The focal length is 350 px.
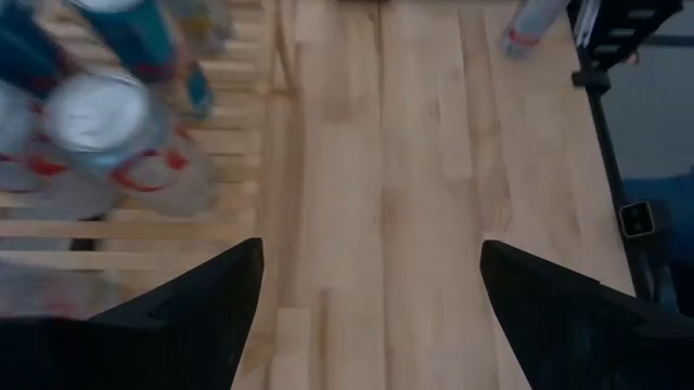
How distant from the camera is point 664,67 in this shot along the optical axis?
5.520 feet

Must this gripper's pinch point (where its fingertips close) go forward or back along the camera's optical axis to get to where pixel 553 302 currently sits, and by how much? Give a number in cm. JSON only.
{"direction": "back", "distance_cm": 3.3}

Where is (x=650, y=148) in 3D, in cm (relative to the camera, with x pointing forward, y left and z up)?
(153.7, -133.1, 22.0)

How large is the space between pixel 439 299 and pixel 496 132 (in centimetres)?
26.8

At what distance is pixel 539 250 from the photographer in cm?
47.9

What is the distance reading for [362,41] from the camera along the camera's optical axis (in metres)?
0.58

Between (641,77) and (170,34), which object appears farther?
(641,77)

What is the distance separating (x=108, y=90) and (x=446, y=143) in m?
0.43

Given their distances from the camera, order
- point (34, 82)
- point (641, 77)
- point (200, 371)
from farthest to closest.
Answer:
point (641, 77) > point (34, 82) > point (200, 371)

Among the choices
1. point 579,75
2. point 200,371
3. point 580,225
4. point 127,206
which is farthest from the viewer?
point 579,75

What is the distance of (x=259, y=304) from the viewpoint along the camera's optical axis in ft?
1.46

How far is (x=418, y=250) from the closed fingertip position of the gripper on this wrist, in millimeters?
377

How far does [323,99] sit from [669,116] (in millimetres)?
1850

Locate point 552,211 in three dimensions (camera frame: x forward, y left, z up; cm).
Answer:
(49.8, -29.0, -1.9)

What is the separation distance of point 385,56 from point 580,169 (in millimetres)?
348

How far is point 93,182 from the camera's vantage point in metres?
0.27

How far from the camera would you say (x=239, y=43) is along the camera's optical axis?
0.37 meters

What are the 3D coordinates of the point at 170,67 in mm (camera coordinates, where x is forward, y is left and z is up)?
(268, 137, 101)

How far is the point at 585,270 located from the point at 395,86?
380 mm

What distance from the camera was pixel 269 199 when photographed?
0.49m

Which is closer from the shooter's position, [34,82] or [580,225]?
[34,82]

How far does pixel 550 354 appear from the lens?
3.09 inches

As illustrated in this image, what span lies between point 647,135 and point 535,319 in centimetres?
198.9

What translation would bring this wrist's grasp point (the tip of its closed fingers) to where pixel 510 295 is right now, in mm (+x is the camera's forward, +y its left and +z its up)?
(-17, -32, -7)

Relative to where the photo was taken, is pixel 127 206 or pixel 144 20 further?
pixel 127 206

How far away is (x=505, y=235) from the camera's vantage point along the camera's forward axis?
1.590ft

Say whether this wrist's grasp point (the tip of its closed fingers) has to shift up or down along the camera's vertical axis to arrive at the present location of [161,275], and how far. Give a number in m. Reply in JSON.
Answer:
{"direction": "down", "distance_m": 0.045}
